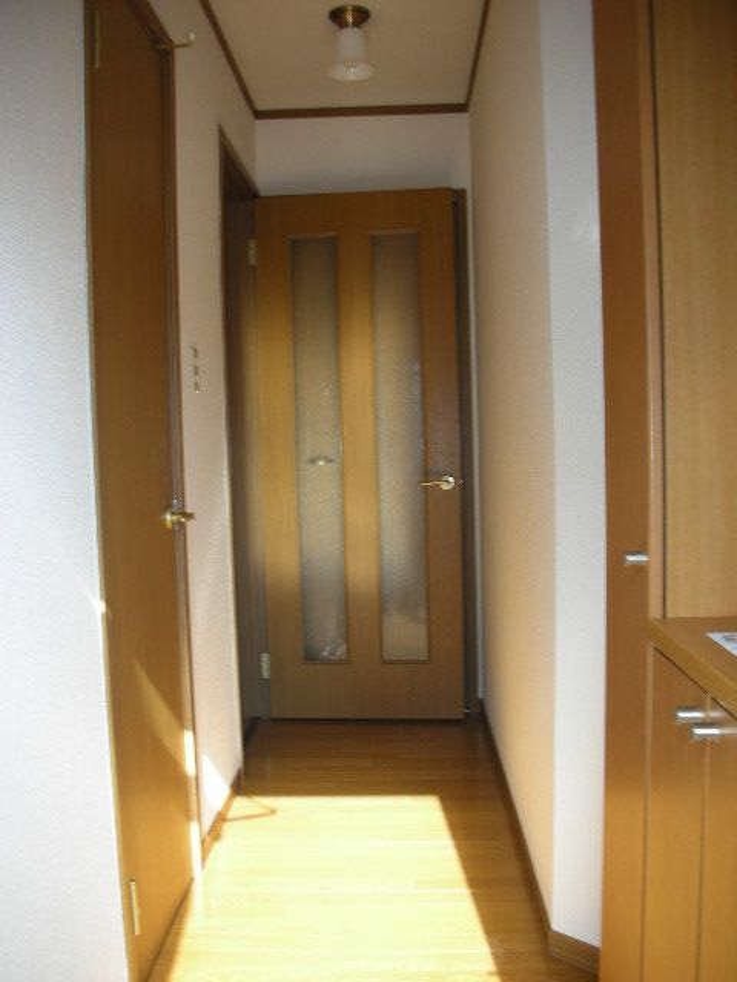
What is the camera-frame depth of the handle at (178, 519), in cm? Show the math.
Edge pixels: (161, 518), (194, 518)
Physical span across the line of sight: about 7.5 cm
Span in pixels = 194 - 161 = 33 px
Focal length: about 990 px
Distance from the camera = focal length * physical span / span in pixels = 990 * 7.5 / 33 = 225.0 cm
